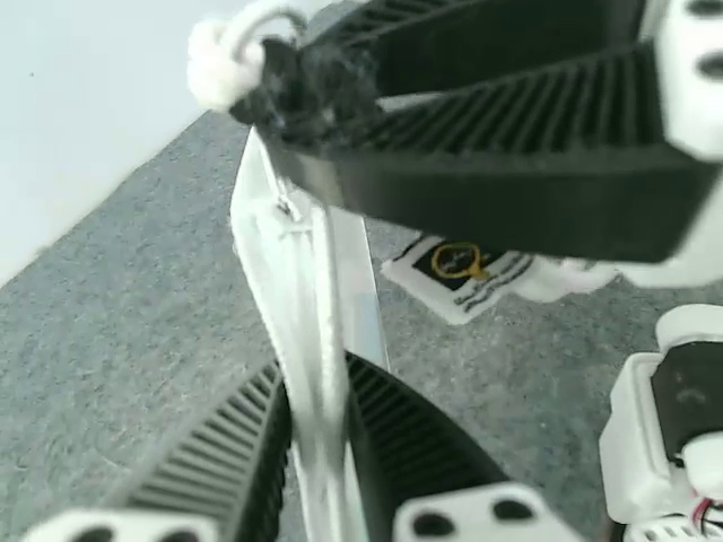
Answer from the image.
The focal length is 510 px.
How much is the distance from pixel (183,504) to pixel (211,302), in inches?
approximately 11.6 inches
What distance separates pixel (121,313) from pixel (564,497), in inches?
approximately 12.3 inches
Give me the range from the camera to pixel (564,497). (Unit: inches)
approximately 9.7 inches
Quick one: depth of pixel (183,504), in inches?
approximately 3.1 inches
Please compute the straight-line distance between pixel (69,45) and pixel (52,117). (Unit: inches)
approximately 2.4 inches
Report the depth value at pixel (69,45). (Unit: inches)
approximately 16.3 inches
Estimate the camera's range to pixel (615,317). (Unit: inches)
approximately 11.3 inches
